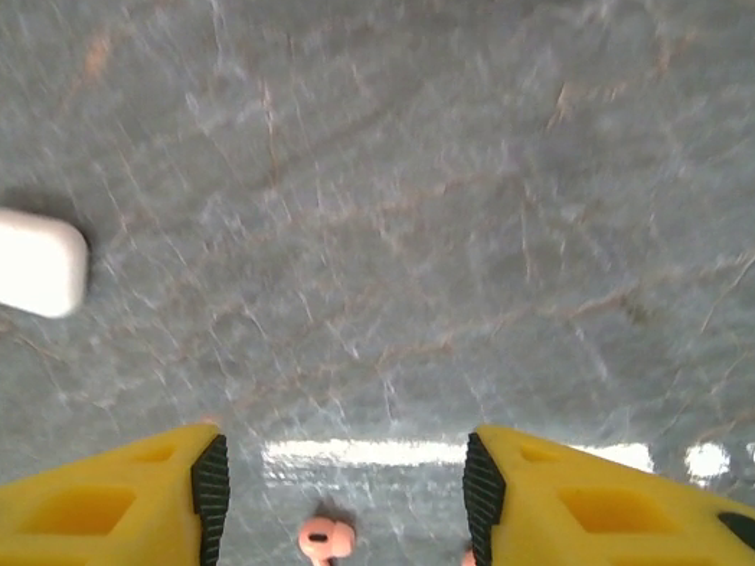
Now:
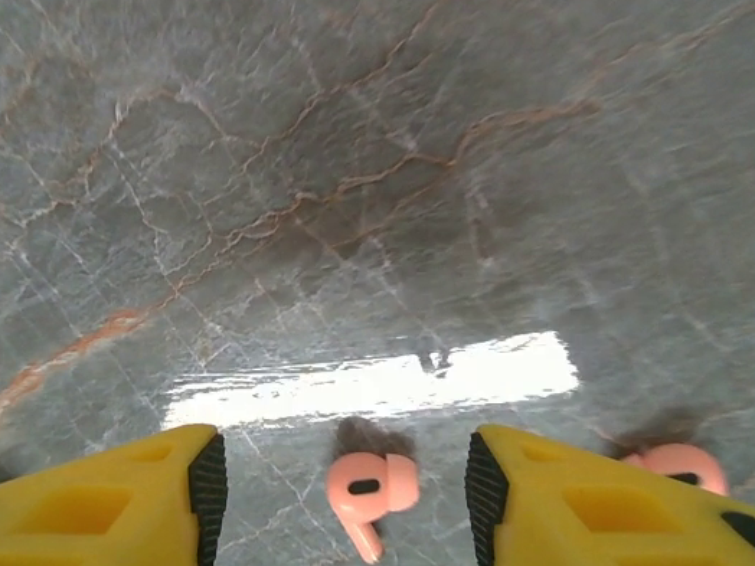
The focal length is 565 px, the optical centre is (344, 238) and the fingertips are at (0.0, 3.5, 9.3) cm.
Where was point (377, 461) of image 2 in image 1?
[330, 524]
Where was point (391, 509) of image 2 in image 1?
[334, 554]
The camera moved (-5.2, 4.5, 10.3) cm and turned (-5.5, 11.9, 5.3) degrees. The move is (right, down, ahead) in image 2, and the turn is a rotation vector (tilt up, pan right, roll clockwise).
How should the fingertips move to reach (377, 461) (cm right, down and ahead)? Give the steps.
In image 1: (330, 524)
Lens distortion: small
Corrected for the turn = (330, 524) rotated by (5.5, -11.9, -5.3) degrees = (237, 470)
Disparity in x = 237 - 377 = -140 px
Pixels from centre = 237 - 344 = -107 px
Depth = (focal length * move right - pixels from centre * move ahead) / disparity = (565 * (-5.2) - (-107) * 10.3) / (-140) = (-2938 - (-1102.1)) / (-140) = -1835.9 / (-140) = 13.1 cm
Right of the camera = (x - centre x) * depth / focal length = (377 - 344) * 13.1 / 565 = 0.8 cm
Down from the camera = (y - centre y) * depth / focal length = (461 - 238) * 13.1 / 565 = 5.2 cm
Offset = (right, down, depth) - fingertips = (0.8, 5.2, 13.1) - (0.0, 3.5, 9.3) = (0.8, 1.7, 3.8) cm
Between the fingers? no
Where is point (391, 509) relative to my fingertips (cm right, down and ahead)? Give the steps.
In image 1: (334, 554)
Lens distortion: small
Corrected for the turn = (334, 554) rotated by (5.5, -11.9, -5.3) degrees = (244, 496)
Disparity in x = 244 - 391 = -147 px
Pixels from centre = 244 - 344 = -100 px
Depth = (focal length * move right - pixels from centre * move ahead) / disparity = (565 * (-5.2) - (-100) * 10.3) / (-147) = (-2938 - (-1030)) / (-147) = -1908 / (-147) = 13.0 cm
Right of the camera = (x - centre x) * depth / focal length = (391 - 344) * 13.0 / 565 = 1.1 cm
Down from the camera = (y - centre y) * depth / focal length = (509 - 238) * 13.0 / 565 = 6.2 cm
Offset = (right, down, depth) - fingertips = (1.1, 6.2, 13.0) - (0.0, 3.5, 9.3) = (1.1, 2.7, 3.7) cm
Between the fingers? no
